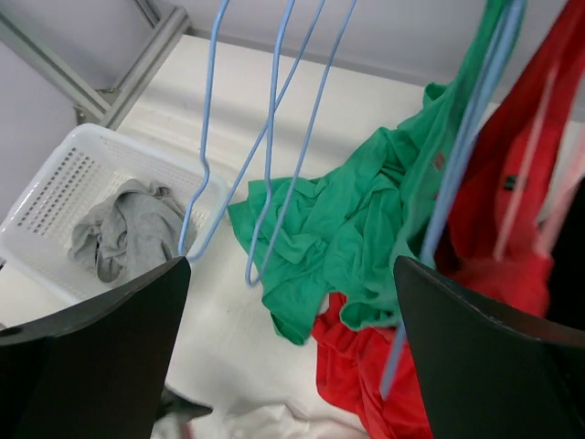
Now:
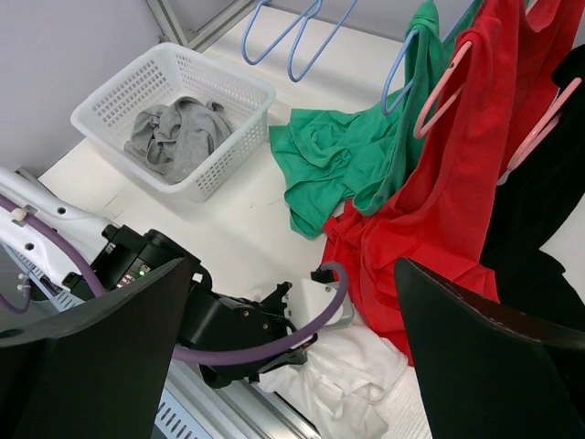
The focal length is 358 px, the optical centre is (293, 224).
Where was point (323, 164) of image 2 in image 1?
[298, 260]
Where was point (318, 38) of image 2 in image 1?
[259, 76]
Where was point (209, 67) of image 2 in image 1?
[143, 153]
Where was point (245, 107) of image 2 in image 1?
[195, 191]
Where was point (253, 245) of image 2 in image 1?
[240, 360]
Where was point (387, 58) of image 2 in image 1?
[341, 95]
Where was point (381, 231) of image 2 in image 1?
[377, 349]
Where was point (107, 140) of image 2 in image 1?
[45, 252]
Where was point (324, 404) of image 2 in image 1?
out of view
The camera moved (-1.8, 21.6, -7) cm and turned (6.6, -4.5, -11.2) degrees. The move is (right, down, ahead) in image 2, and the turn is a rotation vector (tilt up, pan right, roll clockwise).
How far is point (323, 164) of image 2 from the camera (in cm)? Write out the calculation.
Same point in image 1: (298, 260)
Lens distortion: small
With the camera's turn undone = (298, 260) rotated by (-6.6, 4.5, 11.2) degrees = (315, 305)
Disparity in y = 305 - 164 = 141 px
Pixels from centre = 305 - 224 = 81 px
Depth = (focal length * move down - pixels from centre * move ahead) / disparity = (358 * 21.6 - 81 * (-7)) / 141 = (7732.8 - (-567)) / 141 = 8299.8 / 141 = 58.9 cm
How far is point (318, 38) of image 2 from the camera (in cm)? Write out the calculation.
Same point in image 1: (259, 76)
Lens distortion: small
With the camera's turn undone = (259, 76) rotated by (-6.6, 4.5, 11.2) degrees = (312, 121)
Disparity in y = 121 - 38 = 83 px
Pixels from centre = 121 - 224 = -103 px
Depth = (focal length * move down - pixels from centre * move ahead) / disparity = (358 * 21.6 - (-103) * (-7)) / 83 = (7732.8 - 721) / 83 = 7011.8 / 83 = 84.5 cm
